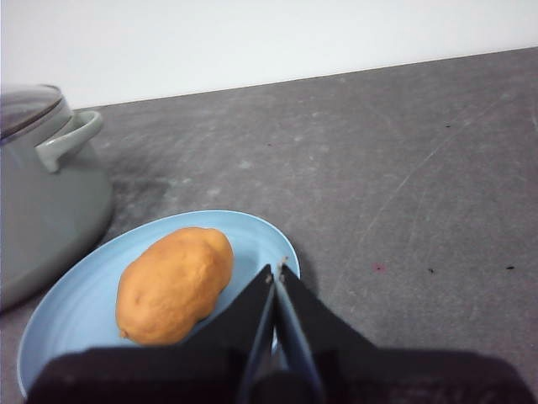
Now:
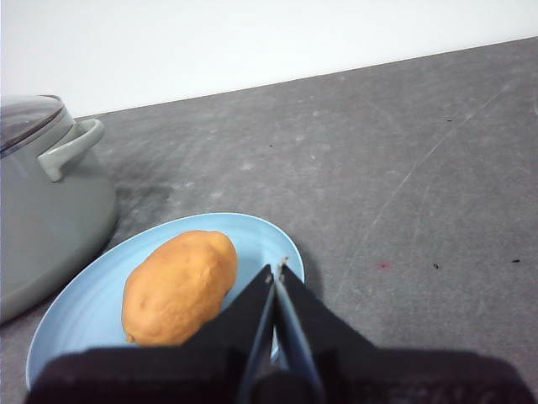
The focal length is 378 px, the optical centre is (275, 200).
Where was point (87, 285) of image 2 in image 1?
[80, 279]
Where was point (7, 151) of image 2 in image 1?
[4, 140]
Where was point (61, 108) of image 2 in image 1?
[60, 98]
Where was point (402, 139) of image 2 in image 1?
[400, 143]
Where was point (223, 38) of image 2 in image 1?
[224, 35]
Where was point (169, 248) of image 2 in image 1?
[165, 244]
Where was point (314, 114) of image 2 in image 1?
[314, 114]
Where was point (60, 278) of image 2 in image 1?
[53, 270]
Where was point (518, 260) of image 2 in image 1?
[512, 267]
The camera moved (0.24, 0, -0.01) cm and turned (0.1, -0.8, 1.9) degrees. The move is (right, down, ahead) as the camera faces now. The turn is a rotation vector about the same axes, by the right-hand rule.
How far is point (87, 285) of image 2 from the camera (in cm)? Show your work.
Match in image 1: (80, 279)
Lens distortion: small
Without the rotation = (80, 279) rotated by (-0.1, 0.8, -1.9) degrees = (89, 285)
Parallax in x = 89 - 87 = 2 px, too small to triangulate
Estimated depth: about 32.0 cm
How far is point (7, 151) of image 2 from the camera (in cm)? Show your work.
Match in image 1: (4, 140)
Lens distortion: small
Without the rotation = (4, 140) rotated by (-0.1, 0.8, -1.9) degrees = (10, 150)
Parallax in x = 10 - 7 = 3 px, too small to triangulate
Estimated depth: about 28.6 cm
